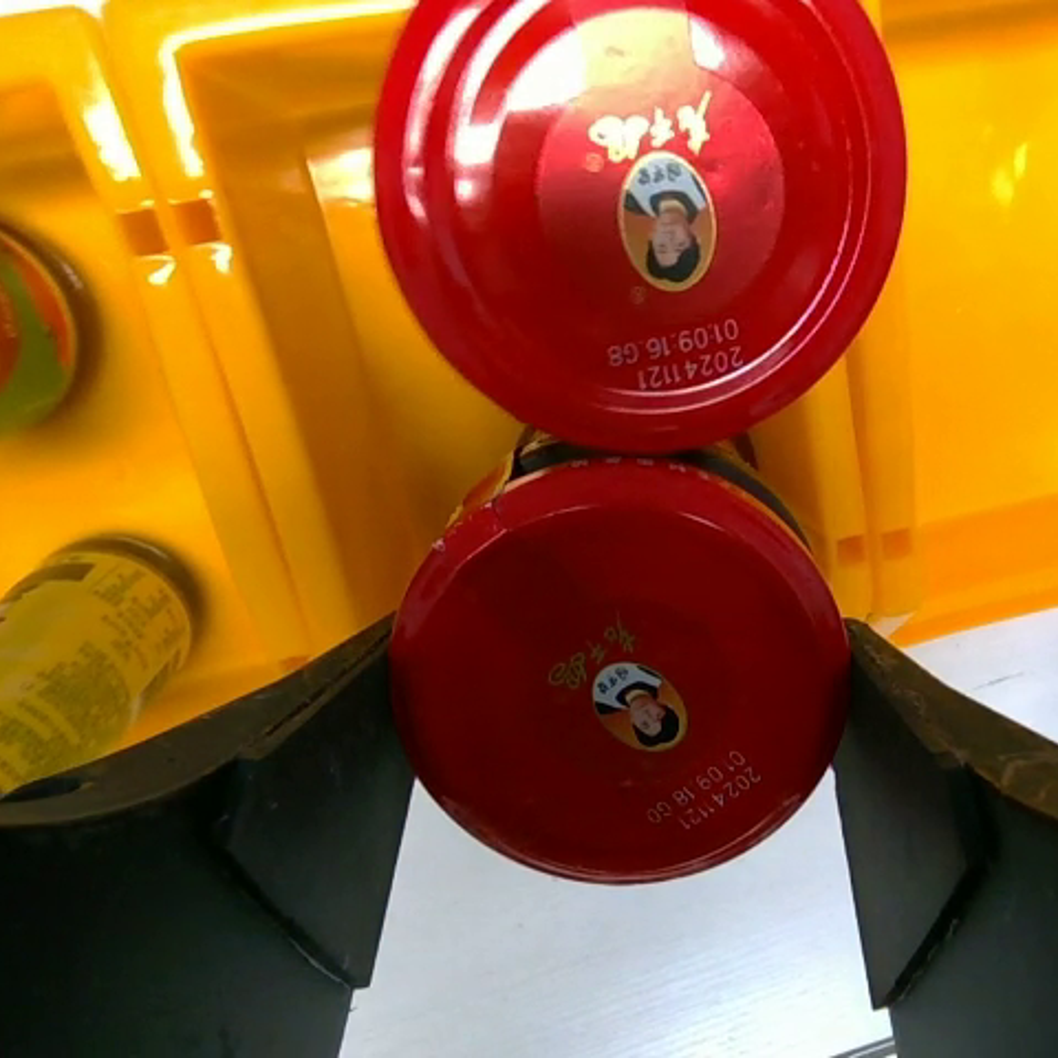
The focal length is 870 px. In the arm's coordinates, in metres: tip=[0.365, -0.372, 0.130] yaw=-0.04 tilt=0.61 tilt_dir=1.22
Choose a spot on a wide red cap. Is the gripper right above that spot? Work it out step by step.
Wide red cap: at (642, 199)
Going straight down, the gripper lands at: (626, 634)
Error right in the image: about -0.002 m
Error up in the image: about 0.068 m
Image right, in the arm's axes = (cos(yaw), sin(yaw)) = (cos(-0.04), sin(-0.04)) = (0.999, -0.040)
Image up, in the arm's axes = (-sin(yaw), cos(yaw)) = (0.040, 0.999)
Move = error right * image right + error up * image up = -0.002 * (0.999, -0.040) + 0.068 * (0.040, 0.999) = (0.001, 0.068) m
Target = tip + move = (0.365, -0.372) + (0.001, 0.068) = (0.366, -0.304) m
Length of the move = sqrt(0.001^2 + 0.068^2) = 0.068 m
Lined up (within 0.02 m)? 0.068 >= 0.02, so no
